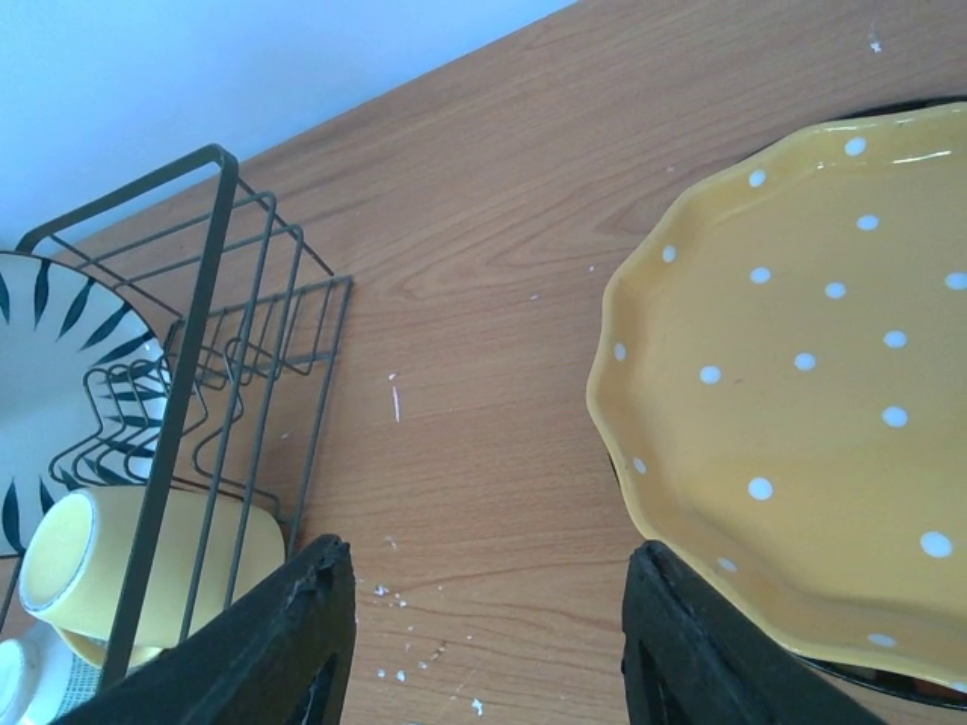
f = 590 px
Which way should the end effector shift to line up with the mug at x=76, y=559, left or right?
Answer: Left.
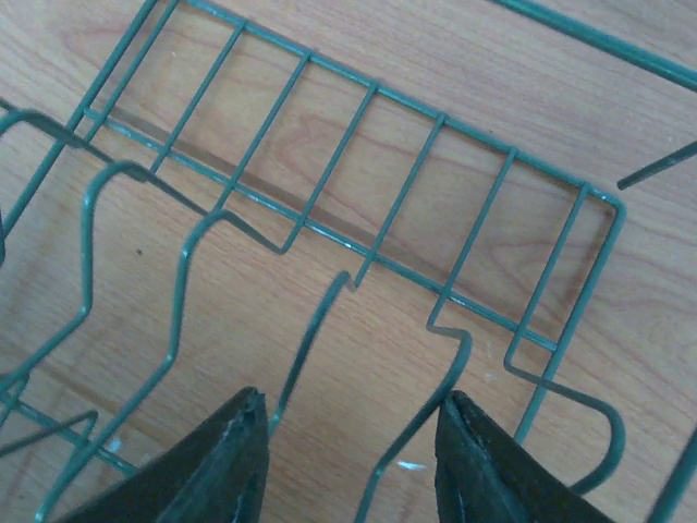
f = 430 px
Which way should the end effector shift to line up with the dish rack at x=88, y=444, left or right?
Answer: Left.
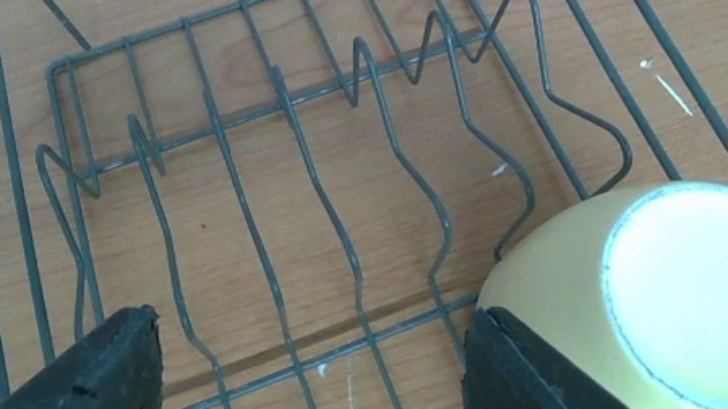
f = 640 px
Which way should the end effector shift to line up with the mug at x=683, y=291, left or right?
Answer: Right.
